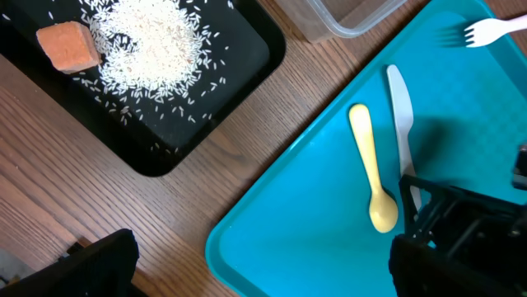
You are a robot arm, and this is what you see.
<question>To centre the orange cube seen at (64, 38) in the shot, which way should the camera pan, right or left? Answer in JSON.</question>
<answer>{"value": "left"}</answer>
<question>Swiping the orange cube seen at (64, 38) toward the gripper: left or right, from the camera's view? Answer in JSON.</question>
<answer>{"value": "right"}</answer>
